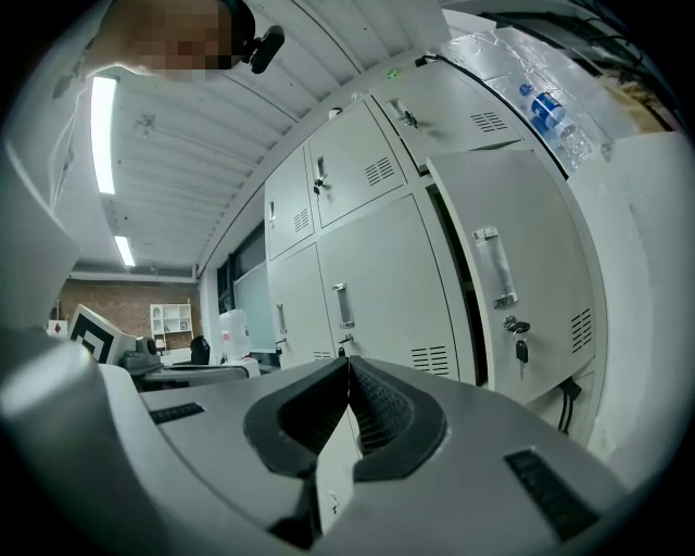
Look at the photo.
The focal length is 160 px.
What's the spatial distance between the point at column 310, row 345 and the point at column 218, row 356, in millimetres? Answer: I'd say 3691 millimetres.
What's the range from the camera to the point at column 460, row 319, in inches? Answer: Maybe 10.0 inches.
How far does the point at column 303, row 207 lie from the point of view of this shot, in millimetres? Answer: Close to 511 millimetres.
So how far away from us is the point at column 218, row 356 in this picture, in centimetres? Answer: About 268.6 centimetres.
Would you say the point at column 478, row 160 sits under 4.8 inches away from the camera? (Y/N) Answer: N
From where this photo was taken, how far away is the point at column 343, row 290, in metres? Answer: It's about 0.405 metres away.
